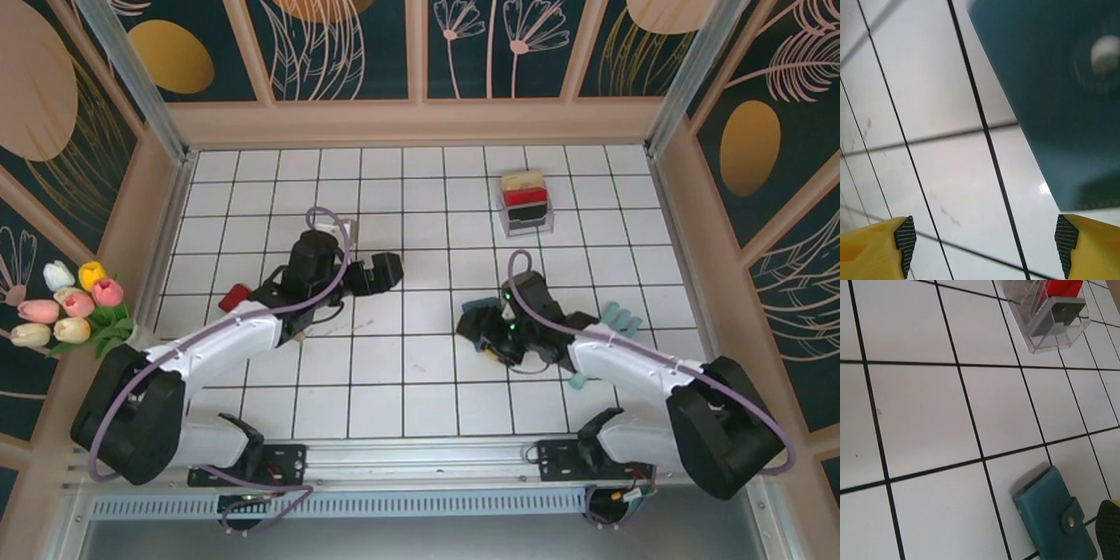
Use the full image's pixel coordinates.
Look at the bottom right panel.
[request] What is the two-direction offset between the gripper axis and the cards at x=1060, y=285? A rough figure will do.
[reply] 14 cm to the right; 5 cm up
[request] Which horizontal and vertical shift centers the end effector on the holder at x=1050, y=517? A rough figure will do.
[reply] 9 cm to the right; 15 cm down
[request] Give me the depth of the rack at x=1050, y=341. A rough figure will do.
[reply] 39 cm
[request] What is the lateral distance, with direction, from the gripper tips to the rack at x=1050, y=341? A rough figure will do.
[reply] 13 cm to the right
